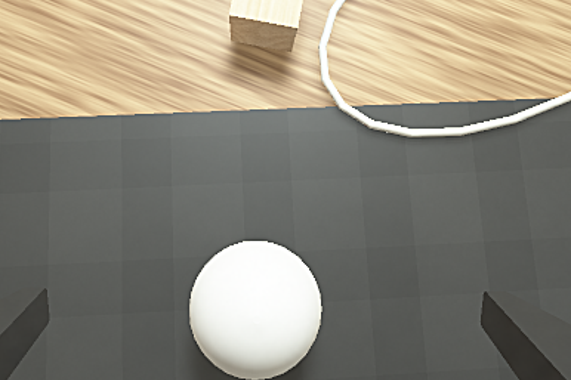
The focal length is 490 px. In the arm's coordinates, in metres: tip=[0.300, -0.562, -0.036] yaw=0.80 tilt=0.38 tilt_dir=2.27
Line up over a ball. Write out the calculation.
Ball: at (255, 309)
Spot straight below the gripper: (261, 288)
Error right in the picture ~ -0.002 m
Error up in the picture ~ -0.006 m
Picture right, in the arm's axes = (cos(yaw), sin(yaw)) = (cos(0.80), sin(0.80)) = (0.697, 0.717)
Picture up, in the arm's axes = (-sin(yaw), cos(yaw)) = (-0.717, 0.697)
Move = error right * picture right + error up * picture up = -0.002 * (0.697, 0.717) + (-0.006) * (-0.717, 0.697) = (0.003, -0.006) m
New position = tip + move = (0.300, -0.562) + (0.003, -0.006) = (0.303, -0.568) m
Length of the move = sqrt(0.003**2 + (-0.006)**2) = 0.007 m
Lined up before moving (within 0.02 m)? 0.007 < 0.02, so yes
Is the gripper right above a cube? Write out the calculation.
Cube: at (267, 2)
Spot straight below the gripper: (261, 288)
Error right in the picture ~ 0.002 m
Error up in the picture ~ 0.105 m
Picture right, in the arm's axes = (cos(yaw), sin(yaw)) = (cos(0.80), sin(0.80)) = (0.697, 0.717)
Picture up, in the arm's axes = (-sin(yaw), cos(yaw)) = (-0.717, 0.697)
Move = error right * picture right + error up * picture up = 0.002 * (0.697, 0.717) + 0.105 * (-0.717, 0.697) = (-0.074, 0.075) m
New position = tip + move = (0.300, -0.562) + (-0.074, 0.075) = (0.226, -0.487) m
Length of the move = sqrt((-0.074)**2 + 0.075**2) = 0.105 m
Lined up (within 0.02 m)? 0.105 >= 0.02, so no
